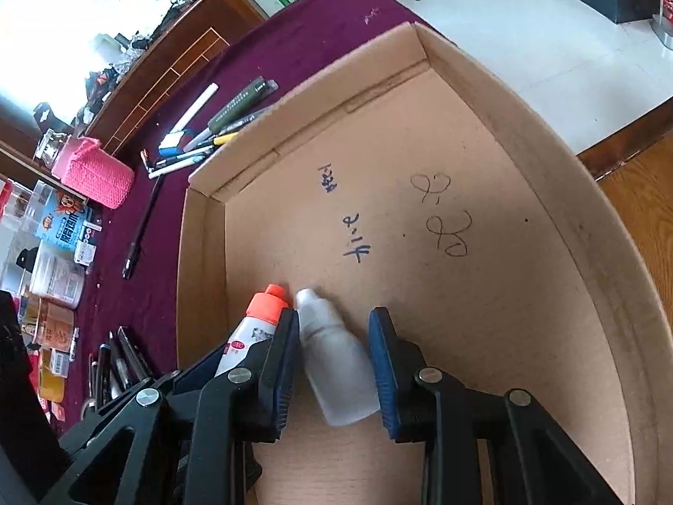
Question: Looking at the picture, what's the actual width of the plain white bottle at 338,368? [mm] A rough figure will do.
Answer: Roughly 26 mm.

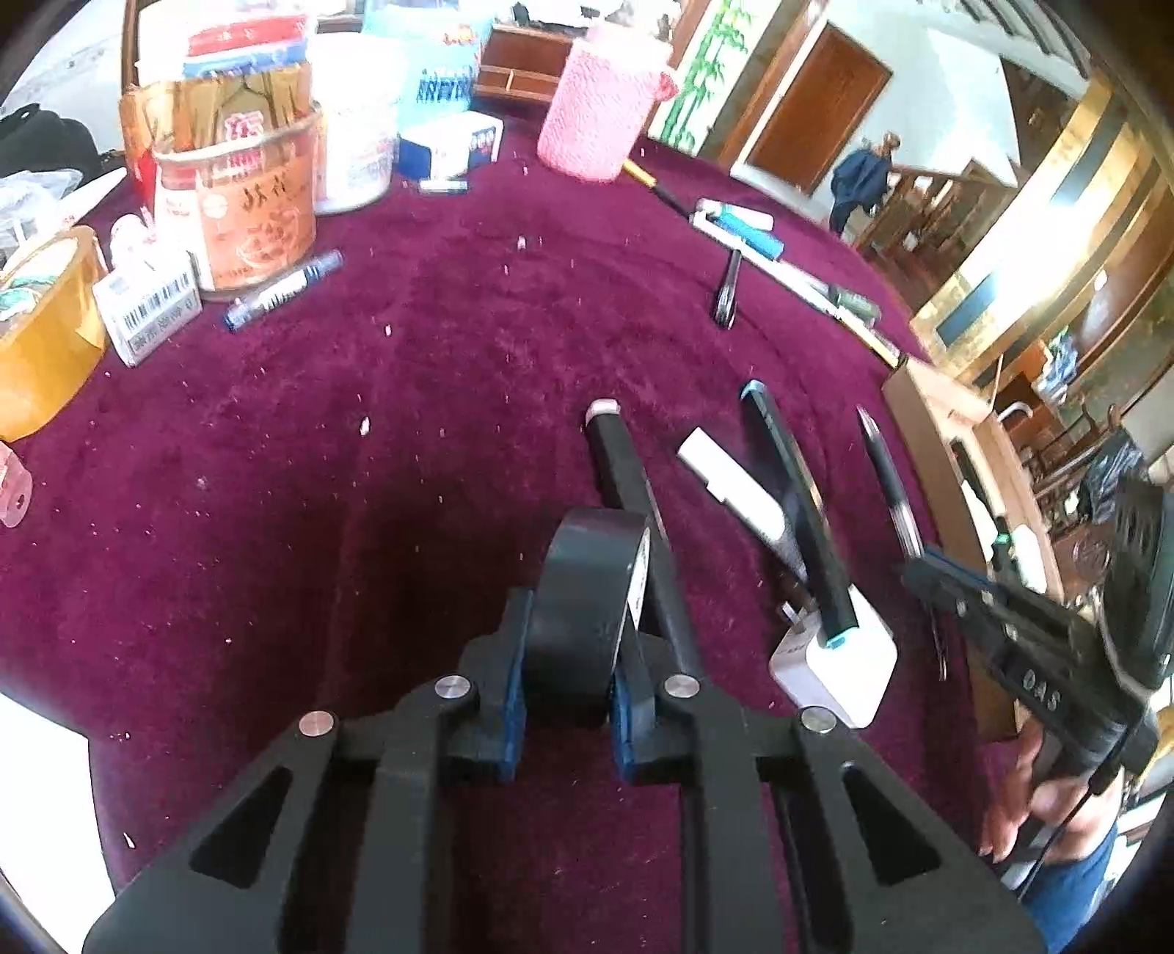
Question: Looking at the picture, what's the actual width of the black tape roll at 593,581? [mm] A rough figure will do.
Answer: Roughly 19 mm.

